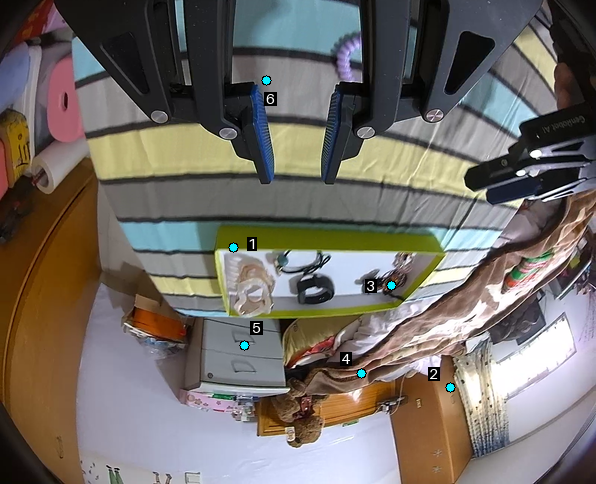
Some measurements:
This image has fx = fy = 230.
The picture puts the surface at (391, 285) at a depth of 33 centimetres.
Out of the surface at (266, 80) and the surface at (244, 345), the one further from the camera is the surface at (244, 345).
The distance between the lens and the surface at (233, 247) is 20 centimetres.
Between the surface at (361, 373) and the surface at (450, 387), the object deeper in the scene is the surface at (450, 387).
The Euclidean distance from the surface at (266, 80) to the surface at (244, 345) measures 97 centimetres.
